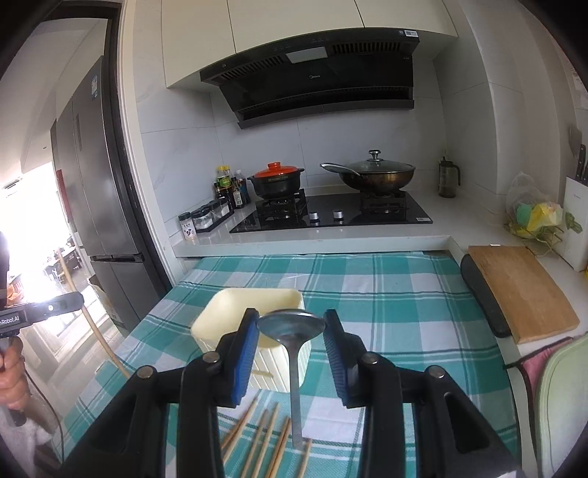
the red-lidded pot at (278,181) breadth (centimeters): 20.5
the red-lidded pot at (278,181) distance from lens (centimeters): 87.8
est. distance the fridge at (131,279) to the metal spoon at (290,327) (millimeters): 1259
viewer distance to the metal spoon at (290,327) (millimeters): 114
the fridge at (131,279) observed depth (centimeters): 101.8
